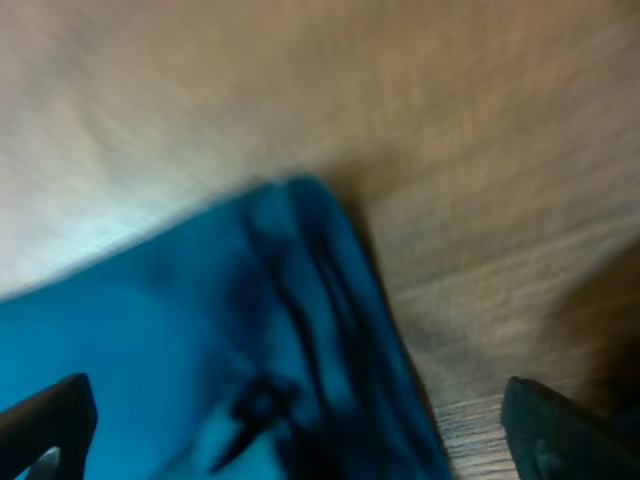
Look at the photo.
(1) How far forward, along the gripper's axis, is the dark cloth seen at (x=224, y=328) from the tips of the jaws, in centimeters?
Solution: 4.8
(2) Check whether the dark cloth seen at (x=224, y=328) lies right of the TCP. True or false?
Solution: false
